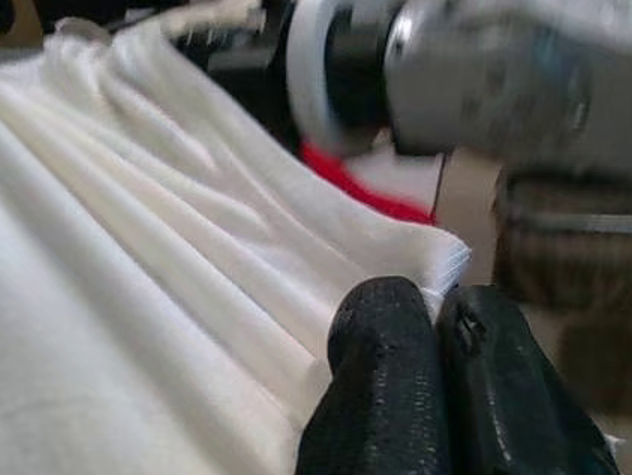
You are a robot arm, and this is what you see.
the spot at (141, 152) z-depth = 190 mm.
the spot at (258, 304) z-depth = 125 mm.
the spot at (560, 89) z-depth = 173 mm.
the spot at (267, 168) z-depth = 172 mm.
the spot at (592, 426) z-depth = 62 mm.
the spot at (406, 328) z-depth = 75 mm.
